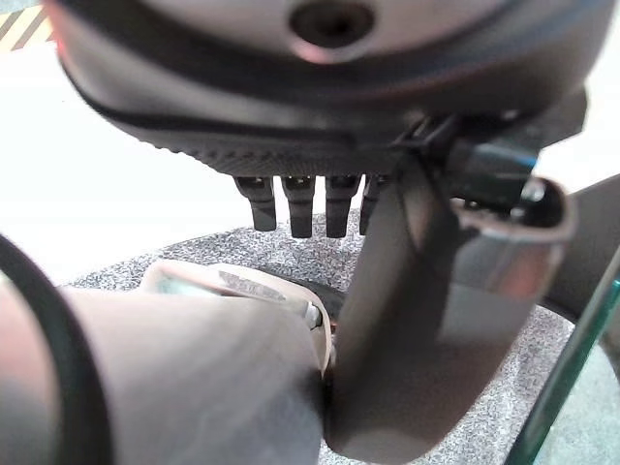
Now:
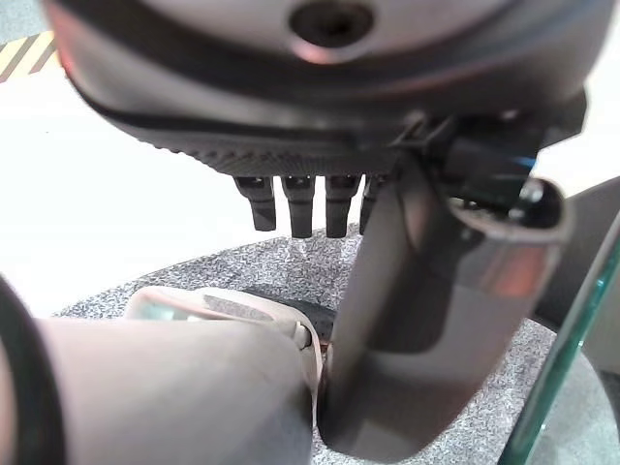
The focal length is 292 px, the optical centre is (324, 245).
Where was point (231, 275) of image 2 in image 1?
[243, 253]
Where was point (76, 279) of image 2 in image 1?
[90, 250]
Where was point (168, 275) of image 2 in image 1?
[181, 250]
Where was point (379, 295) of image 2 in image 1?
on the gripper
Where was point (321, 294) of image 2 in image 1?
[331, 276]
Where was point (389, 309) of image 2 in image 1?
on the gripper
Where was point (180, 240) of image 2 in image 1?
[194, 216]
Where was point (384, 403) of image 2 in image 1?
on the gripper
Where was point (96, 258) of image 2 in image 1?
[110, 230]
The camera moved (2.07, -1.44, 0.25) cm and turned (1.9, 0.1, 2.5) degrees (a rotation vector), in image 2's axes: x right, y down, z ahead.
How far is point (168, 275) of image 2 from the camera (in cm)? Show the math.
In image 1: (181, 250)
Lens distortion: small
With the camera's turn undone = (181, 250) rotated by (-1.9, -0.1, -2.5) degrees = (181, 266)
Disparity in x = 181 - 168 = 13 px
Pixels from centre = 181 - 324 = -143 px
Depth = (focal length · move right - pixels from centre · move ahead) / disparity = (292 · 2.07 - (-143) · 0.25) / 13 = (604.44 - (-35.75)) / 13 = 640.19 / 13 = 49.2 cm
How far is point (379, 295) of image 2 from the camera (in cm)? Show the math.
In image 1: it moves with the camera, so can't triangulate
Estimated depth ≈ 6.8 cm
